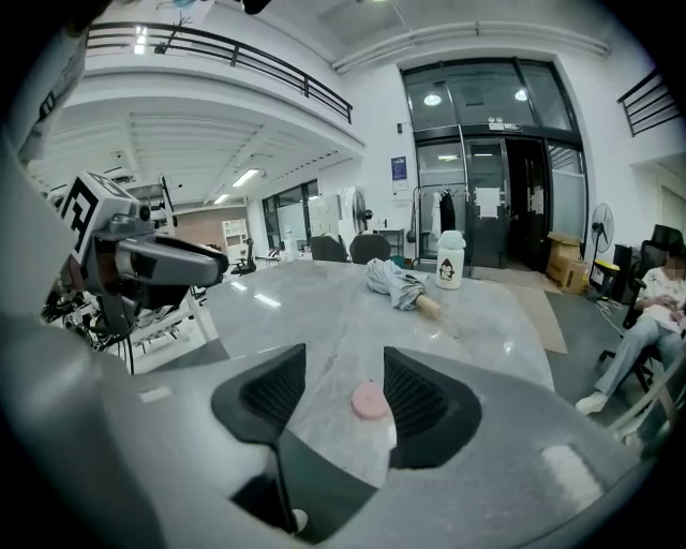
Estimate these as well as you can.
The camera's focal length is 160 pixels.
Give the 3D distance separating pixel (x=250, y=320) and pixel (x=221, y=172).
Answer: about 14.4 feet
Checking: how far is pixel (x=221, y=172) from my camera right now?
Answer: about 9.6 feet
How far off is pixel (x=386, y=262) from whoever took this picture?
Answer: about 1.7 feet
